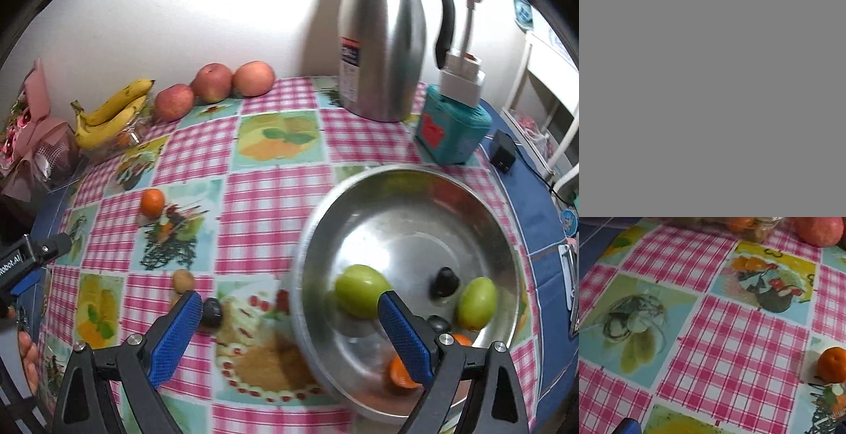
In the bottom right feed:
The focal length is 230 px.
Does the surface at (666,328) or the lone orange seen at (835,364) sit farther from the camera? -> It's the surface at (666,328).
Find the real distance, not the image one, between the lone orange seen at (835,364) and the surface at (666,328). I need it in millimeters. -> Around 173mm.
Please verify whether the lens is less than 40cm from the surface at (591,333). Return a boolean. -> True
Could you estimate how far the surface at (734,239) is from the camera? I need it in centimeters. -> It's about 32.4cm away.
